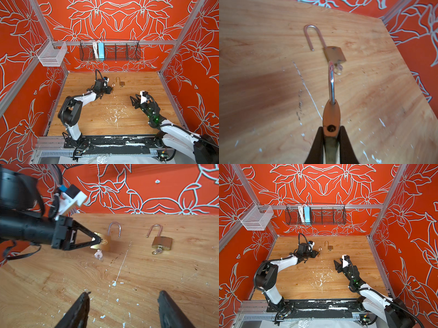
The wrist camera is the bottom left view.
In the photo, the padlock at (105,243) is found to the left of the gripper.
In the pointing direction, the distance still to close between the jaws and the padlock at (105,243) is 242 millimeters.
